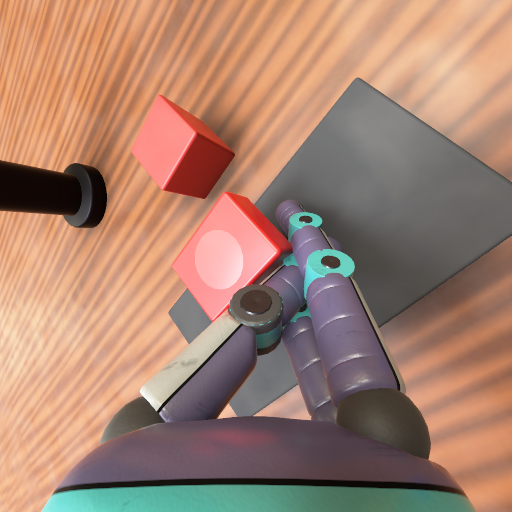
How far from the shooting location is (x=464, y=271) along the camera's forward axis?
121mm

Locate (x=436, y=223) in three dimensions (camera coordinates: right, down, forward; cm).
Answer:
(7.3, -1.3, 9.6)

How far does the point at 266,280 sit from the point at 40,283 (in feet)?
1.354

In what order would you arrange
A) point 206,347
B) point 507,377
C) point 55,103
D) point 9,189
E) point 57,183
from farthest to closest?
point 55,103 > point 57,183 > point 9,189 > point 507,377 > point 206,347

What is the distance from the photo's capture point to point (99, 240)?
268mm

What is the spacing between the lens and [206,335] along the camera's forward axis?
0.216ft

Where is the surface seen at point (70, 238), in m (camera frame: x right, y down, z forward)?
(-0.233, -0.022, 0.297)

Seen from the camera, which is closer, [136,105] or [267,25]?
[267,25]

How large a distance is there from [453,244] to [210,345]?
100 millimetres

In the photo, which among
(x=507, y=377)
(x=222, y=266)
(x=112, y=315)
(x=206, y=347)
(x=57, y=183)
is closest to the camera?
(x=206, y=347)

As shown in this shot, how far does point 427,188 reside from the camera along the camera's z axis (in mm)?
97

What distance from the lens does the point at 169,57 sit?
0.660 feet

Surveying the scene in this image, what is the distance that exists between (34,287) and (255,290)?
0.435 m

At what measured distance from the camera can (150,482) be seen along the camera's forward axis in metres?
0.033

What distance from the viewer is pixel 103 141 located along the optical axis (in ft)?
0.826

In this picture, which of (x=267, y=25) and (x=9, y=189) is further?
(x=9, y=189)

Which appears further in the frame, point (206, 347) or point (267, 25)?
point (267, 25)

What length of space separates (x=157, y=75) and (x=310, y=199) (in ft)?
0.641

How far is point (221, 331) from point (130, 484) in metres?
0.035

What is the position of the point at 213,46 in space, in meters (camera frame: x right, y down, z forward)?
(-0.032, -0.159, 0.180)

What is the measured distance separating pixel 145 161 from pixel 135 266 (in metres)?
0.121

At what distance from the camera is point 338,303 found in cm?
6.2

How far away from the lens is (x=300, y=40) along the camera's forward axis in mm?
150
